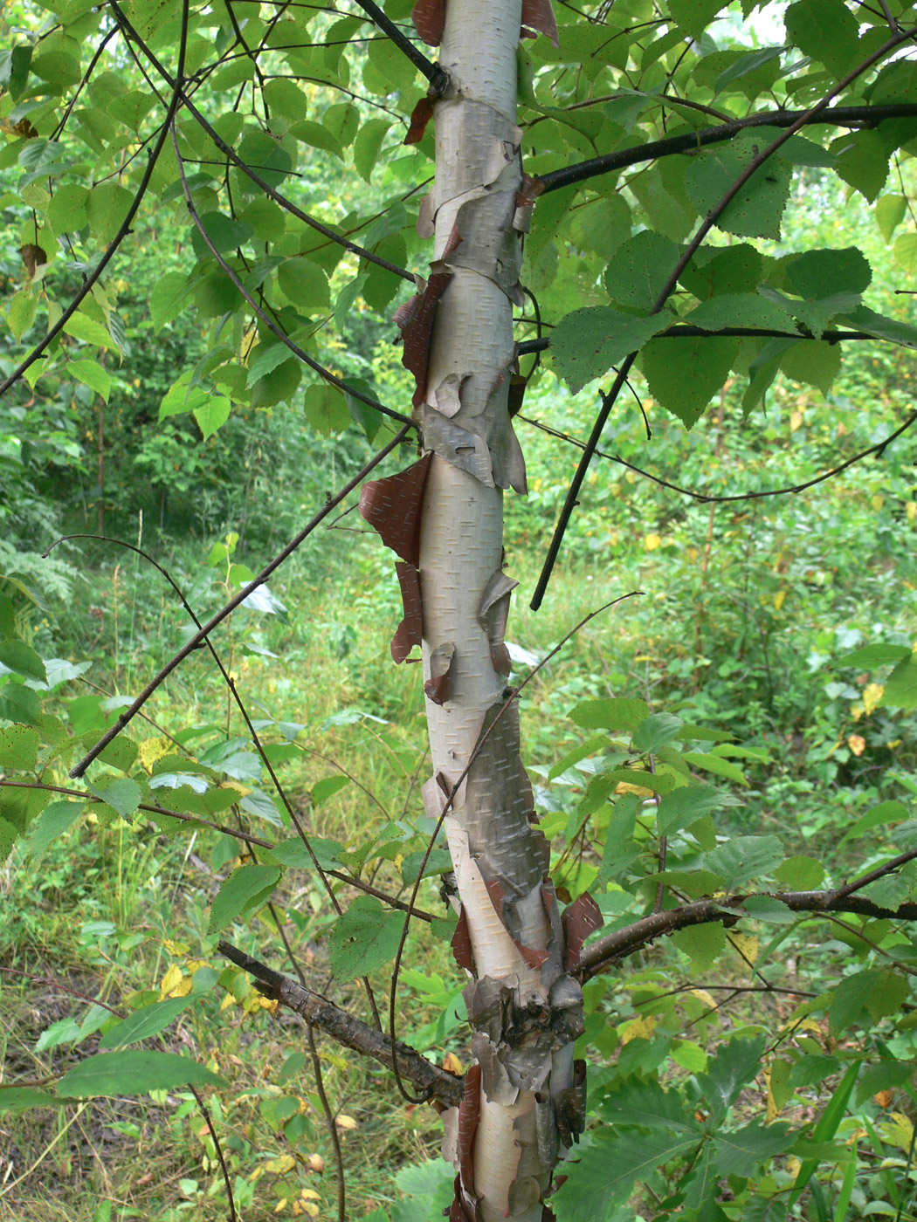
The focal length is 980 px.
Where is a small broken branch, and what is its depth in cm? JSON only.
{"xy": [350, 1029], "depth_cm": 91.1}
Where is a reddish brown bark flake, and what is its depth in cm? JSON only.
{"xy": [421, 330], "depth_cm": 79.5}
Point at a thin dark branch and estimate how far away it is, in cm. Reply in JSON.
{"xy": [721, 332], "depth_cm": 74.1}
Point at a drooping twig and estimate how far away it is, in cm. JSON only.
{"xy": [234, 604], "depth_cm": 83.0}
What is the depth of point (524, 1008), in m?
0.828
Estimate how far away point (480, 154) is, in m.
0.801
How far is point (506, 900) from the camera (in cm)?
82.5
